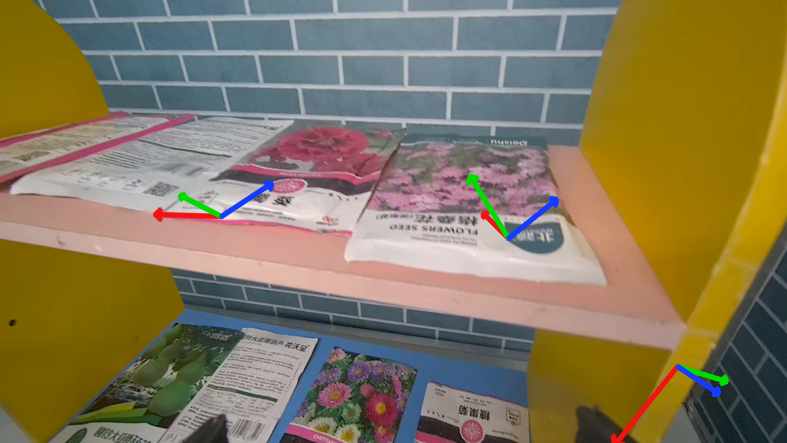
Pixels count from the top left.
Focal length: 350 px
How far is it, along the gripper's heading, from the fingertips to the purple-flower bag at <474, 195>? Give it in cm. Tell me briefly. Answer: Roughly 13.4 cm.
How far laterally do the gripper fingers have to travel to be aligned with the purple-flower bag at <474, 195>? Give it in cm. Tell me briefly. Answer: Around 4.6 cm to the right.
